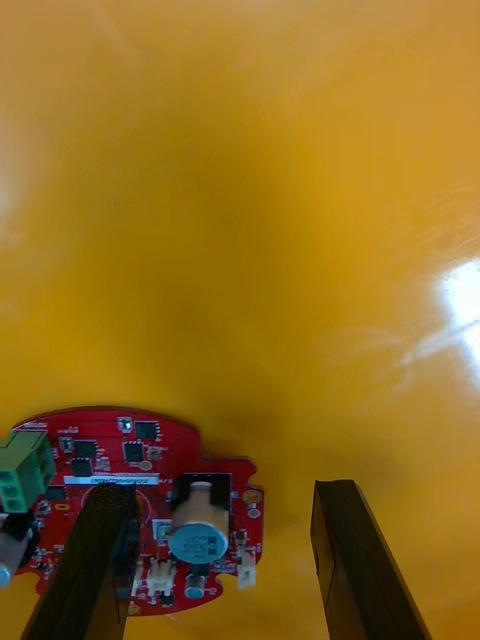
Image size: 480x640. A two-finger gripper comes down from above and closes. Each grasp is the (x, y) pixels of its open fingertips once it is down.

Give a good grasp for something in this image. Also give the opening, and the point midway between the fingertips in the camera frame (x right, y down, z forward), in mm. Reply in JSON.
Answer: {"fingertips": [[112, 490], [288, 507]], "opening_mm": 51, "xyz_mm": [-8, 54, 112]}

